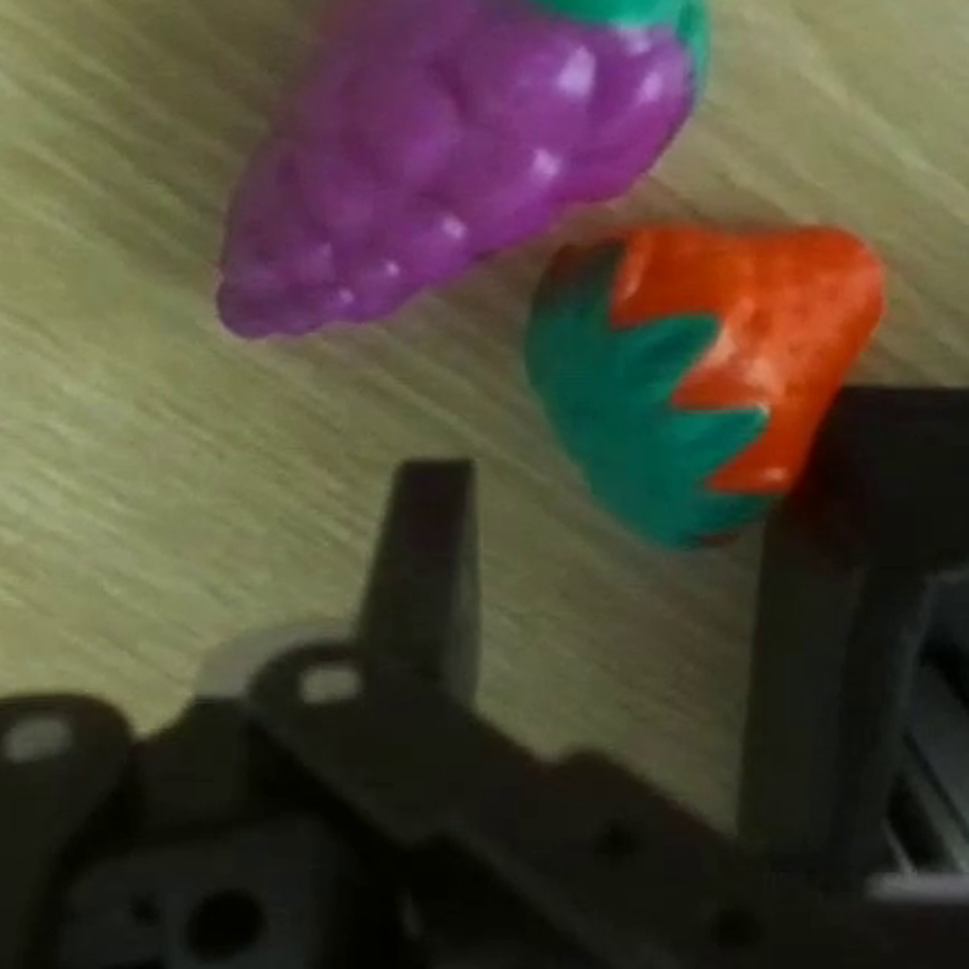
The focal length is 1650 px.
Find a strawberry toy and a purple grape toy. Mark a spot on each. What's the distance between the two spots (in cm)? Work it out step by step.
Strawberry toy: at (740, 351), depth ~ 20.4 cm
Purple grape toy: at (450, 102), depth ~ 19.1 cm
Gap in the image plane ~ 4.5 cm
Depth gap = 20.4 - 19.1 = 1.3 cm
Total distance = sqrt(gap in the image plane**2 + depth gap**2) = sqrt(4.5**2 + 1.3**2) = 4.7 cm
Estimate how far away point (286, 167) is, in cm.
20.2
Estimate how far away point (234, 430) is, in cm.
24.3
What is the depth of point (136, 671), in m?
0.25
